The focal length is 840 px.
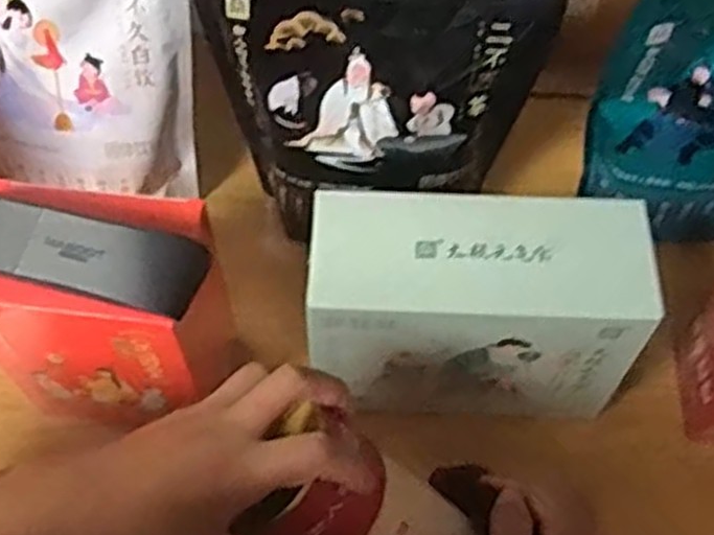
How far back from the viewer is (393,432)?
0.612 meters

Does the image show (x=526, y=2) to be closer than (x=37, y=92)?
Yes

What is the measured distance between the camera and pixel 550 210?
0.524 meters

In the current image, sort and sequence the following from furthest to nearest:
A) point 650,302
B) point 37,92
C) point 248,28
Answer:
1. point 37,92
2. point 248,28
3. point 650,302

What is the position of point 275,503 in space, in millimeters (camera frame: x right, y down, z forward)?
(-36, 104, 363)

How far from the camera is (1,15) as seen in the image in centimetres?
57.0

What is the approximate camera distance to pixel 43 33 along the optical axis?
572 millimetres

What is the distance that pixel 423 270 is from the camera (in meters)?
0.503

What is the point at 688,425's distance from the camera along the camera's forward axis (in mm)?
584

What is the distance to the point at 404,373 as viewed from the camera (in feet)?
1.822

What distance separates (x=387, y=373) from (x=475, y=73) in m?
0.201

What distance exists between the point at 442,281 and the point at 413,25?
0.159 metres

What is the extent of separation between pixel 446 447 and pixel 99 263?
0.990 feet

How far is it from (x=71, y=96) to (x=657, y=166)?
42.5 cm

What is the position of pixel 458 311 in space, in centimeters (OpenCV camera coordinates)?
(5.9, 2.7, 48.9)

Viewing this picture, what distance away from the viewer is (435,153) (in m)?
0.600

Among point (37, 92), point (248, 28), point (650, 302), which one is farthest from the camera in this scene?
point (37, 92)

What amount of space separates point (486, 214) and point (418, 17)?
12.6 centimetres

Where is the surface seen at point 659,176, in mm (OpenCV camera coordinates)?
(222, -66, 629)

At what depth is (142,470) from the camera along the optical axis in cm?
35.7

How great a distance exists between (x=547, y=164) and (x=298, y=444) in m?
0.469

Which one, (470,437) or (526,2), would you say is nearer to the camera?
(526,2)
